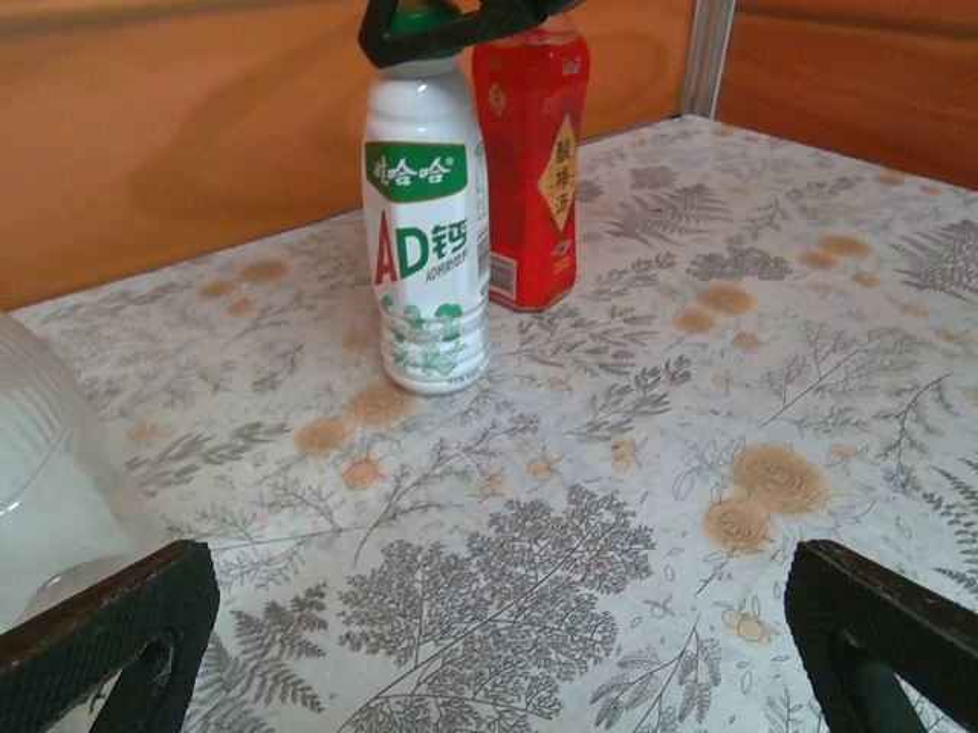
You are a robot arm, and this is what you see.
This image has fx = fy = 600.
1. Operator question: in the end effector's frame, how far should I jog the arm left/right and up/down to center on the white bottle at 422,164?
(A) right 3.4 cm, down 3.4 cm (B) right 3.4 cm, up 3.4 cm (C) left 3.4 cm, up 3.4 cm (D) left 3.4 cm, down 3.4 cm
C
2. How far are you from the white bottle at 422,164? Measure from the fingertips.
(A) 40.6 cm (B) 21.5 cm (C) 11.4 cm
B
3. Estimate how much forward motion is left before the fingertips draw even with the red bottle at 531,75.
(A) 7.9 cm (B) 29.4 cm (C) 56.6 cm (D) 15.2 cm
B
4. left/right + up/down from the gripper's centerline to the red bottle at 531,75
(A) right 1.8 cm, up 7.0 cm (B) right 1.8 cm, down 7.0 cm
A
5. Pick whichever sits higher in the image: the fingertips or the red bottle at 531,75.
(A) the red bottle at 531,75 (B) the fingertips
A
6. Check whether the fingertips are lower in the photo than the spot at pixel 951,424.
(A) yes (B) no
A
